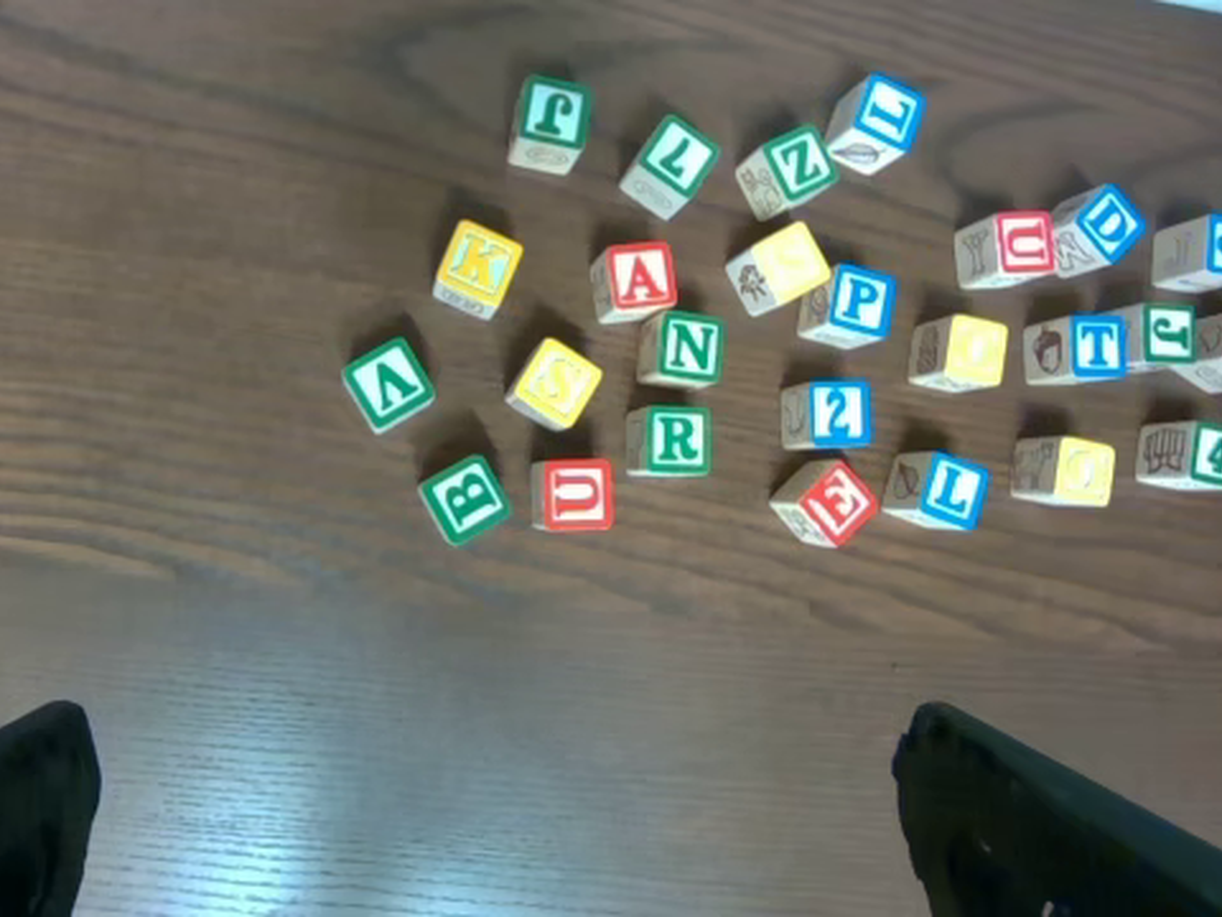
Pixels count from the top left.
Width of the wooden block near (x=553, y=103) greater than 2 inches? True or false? false
